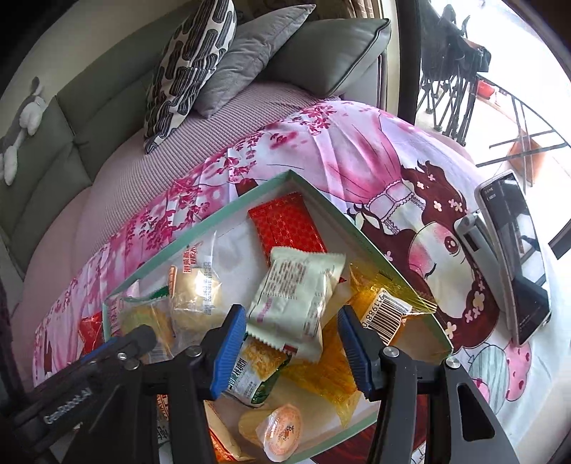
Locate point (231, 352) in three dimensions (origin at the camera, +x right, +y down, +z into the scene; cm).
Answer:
(-2.6, 4.5, 8.7)

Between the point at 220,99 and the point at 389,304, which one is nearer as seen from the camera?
the point at 389,304

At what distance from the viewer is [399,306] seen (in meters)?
0.121

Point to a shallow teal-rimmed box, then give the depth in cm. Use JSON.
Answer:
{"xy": [200, 233], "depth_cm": 22.5}

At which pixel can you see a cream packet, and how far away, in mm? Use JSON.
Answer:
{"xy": [296, 296], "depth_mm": 149}

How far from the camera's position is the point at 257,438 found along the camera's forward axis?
9.9 centimetres

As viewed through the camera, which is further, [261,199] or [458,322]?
[261,199]

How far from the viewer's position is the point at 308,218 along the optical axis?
0.214m

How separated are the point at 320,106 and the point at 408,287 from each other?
1.199 feet

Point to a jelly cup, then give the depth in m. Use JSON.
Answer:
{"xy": [282, 432], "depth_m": 0.112}

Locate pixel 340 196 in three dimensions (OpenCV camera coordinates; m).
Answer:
(0.056, -0.060, 0.232)

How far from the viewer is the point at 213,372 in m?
0.068

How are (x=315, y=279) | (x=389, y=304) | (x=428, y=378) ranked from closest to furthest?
(x=428, y=378)
(x=389, y=304)
(x=315, y=279)

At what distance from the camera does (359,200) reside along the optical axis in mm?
225

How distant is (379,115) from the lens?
29.8cm

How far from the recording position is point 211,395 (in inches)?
2.38

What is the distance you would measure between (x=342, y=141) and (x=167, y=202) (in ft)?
0.925

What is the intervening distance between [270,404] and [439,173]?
1.021 ft

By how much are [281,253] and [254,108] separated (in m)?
0.375

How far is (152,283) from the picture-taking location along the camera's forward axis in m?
0.228

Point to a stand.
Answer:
(483, 255)
